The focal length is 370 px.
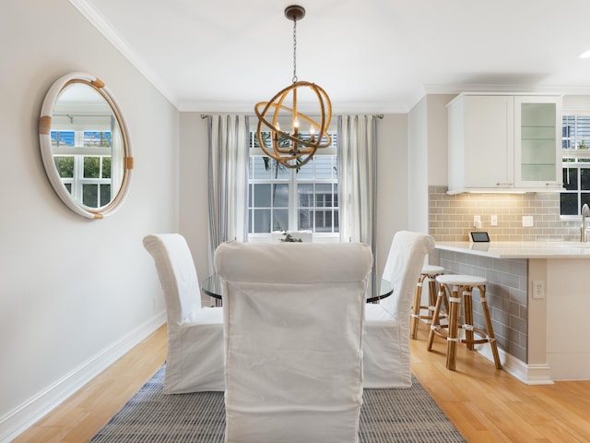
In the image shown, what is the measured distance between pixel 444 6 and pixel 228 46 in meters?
1.73

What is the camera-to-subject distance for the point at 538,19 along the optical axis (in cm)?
279

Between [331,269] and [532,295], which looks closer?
[331,269]

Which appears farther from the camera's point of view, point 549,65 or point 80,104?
point 549,65

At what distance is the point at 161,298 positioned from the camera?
4.12m

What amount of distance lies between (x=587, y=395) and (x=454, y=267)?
1.54 m

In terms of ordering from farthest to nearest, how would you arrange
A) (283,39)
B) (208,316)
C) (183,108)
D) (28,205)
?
(183,108), (283,39), (208,316), (28,205)

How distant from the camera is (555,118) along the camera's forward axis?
3852 millimetres

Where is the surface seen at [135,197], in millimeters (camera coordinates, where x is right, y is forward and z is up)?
(-1454, 3375, 222)

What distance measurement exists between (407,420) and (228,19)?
2903 millimetres

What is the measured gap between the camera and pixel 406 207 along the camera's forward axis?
4.80 m

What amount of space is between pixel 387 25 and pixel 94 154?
237 cm

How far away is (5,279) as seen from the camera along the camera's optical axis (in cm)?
185

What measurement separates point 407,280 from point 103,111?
245 centimetres

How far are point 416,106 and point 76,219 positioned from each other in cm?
386

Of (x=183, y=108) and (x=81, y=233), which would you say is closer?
(x=81, y=233)

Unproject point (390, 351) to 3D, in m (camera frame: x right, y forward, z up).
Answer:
(0.60, 2.33, -0.81)

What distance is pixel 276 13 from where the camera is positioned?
2.67m

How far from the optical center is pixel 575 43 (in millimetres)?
3174

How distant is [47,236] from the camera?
2.18 m

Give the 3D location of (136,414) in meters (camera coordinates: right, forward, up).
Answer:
(-0.88, 2.05, -1.07)

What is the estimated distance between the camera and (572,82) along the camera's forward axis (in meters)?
4.11

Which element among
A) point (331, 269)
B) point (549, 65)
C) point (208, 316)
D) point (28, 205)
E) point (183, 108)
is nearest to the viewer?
point (331, 269)
